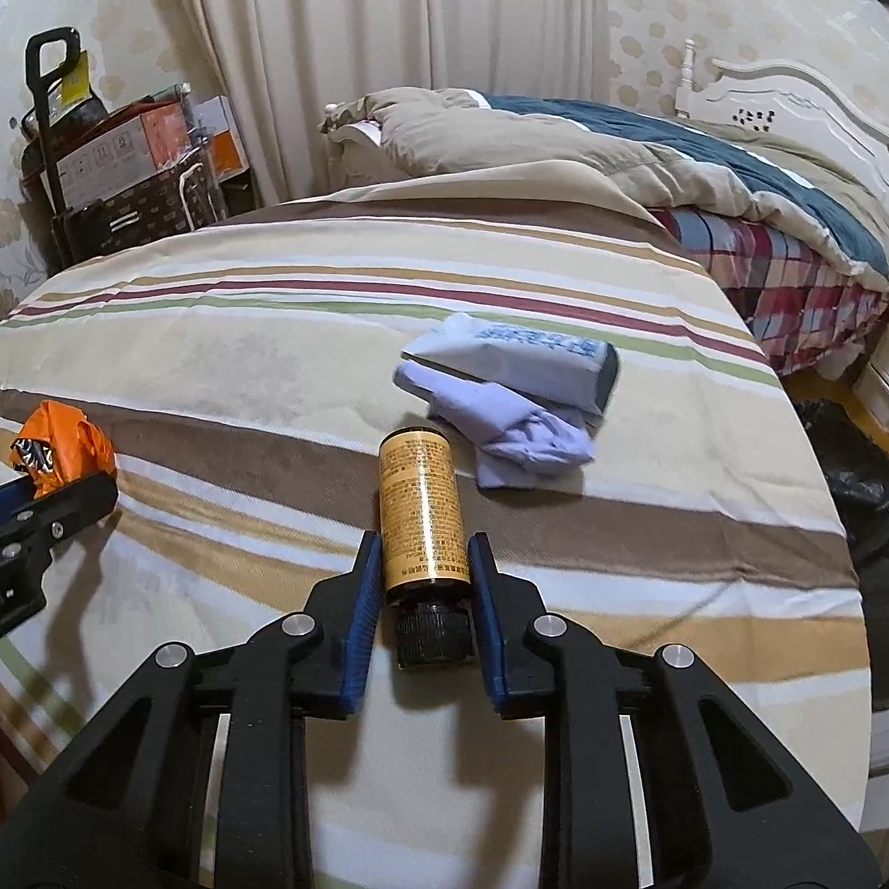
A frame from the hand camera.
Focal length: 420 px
From where the picture was taken, the gold-labelled bottle is about 99 millimetres away.
For the gold-labelled bottle, the width is 22 millimetres.
